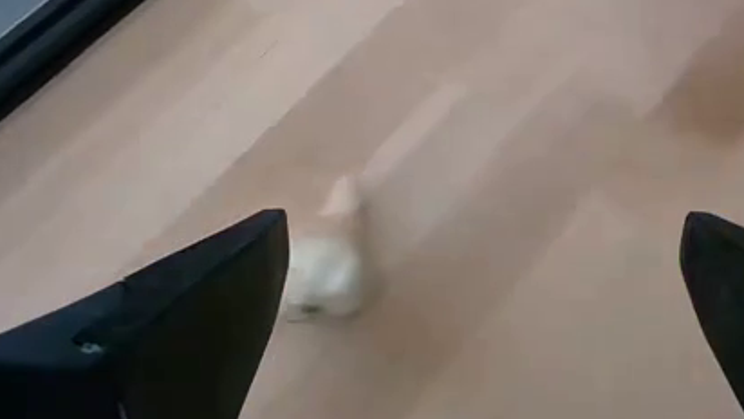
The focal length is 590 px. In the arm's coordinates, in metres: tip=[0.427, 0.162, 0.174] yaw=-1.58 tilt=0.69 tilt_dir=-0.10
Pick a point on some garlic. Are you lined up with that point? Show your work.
Garlic: at (320, 268)
Going straight down, the gripper lands at: (431, 299)
Offset right in the picture ≈ -0.048 m
Offset up in the picture ≈ 0.010 m
Picture right, in the arm's axes = (cos(yaw), sin(yaw)) = (cos(-1.58), sin(-1.58)) = (-0.009, -1.000)
Picture up, in the arm's axes = (-sin(yaw), cos(yaw)) = (1.000, -0.009)
Move = offset right × picture right + offset up × picture up = -0.048 × (-0.009, -1.000) + 0.010 × (1.000, -0.009) = (0.010, 0.048) m
New position = tip + move = (0.427, 0.162) + (0.010, 0.048) = (0.437, 0.210) m
Distance to move = √(0.010² + 0.048²) = 0.049 m
Lined up (within 0.02 m)? 0.049 ≥ 0.02, so no
